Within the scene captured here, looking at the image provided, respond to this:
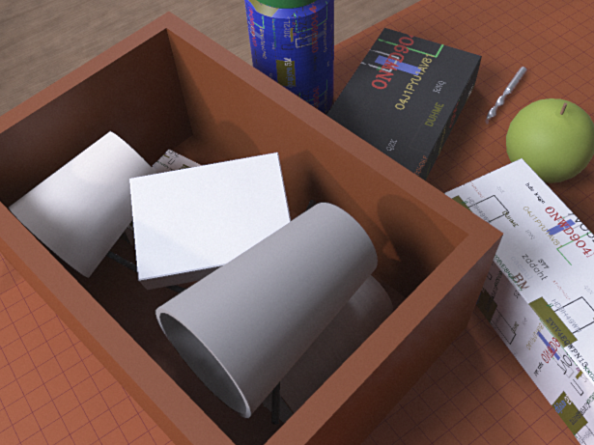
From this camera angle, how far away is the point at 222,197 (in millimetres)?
425

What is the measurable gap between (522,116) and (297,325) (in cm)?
28.4

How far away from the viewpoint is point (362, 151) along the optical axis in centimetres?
41.2

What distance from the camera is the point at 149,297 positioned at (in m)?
0.492

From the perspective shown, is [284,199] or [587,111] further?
[587,111]

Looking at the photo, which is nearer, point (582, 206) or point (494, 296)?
point (494, 296)

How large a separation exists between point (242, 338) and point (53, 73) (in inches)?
67.08

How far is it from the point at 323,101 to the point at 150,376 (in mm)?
318

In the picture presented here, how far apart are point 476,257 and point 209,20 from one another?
5.629ft

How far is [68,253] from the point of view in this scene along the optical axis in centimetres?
43.1

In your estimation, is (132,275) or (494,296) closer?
(494,296)

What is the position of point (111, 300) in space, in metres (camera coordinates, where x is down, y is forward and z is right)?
(0.059, 0.491, -0.139)

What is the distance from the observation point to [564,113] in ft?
1.642

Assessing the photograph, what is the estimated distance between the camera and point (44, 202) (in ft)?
1.418

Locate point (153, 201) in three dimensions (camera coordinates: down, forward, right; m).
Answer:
(-0.014, 0.426, -0.093)

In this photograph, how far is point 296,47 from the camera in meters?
0.510

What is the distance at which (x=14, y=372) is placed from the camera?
0.465m

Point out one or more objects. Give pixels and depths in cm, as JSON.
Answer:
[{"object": "cup", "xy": [85, 203], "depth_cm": 43.5}, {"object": "box", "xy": [204, 217], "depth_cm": 42.0}]
